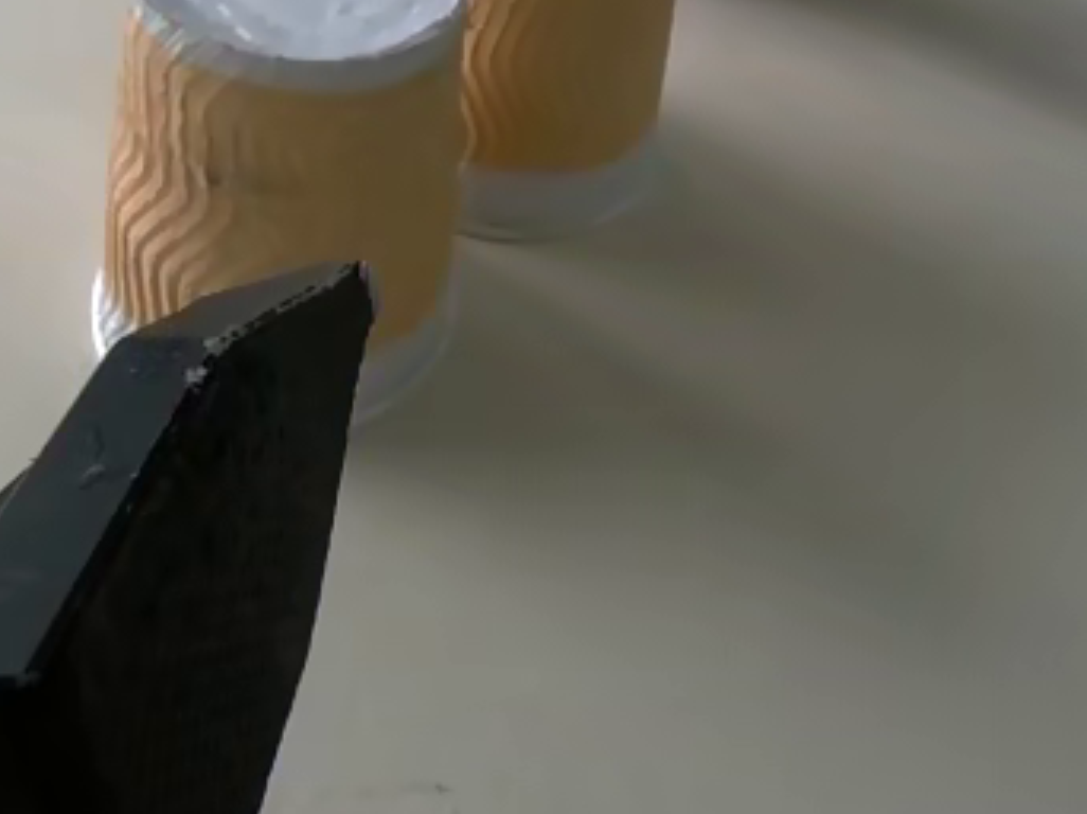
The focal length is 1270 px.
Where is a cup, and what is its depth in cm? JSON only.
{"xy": [290, 116], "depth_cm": 19.6}
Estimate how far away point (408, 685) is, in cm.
21.1
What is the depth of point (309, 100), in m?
0.20
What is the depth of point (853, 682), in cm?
23.6
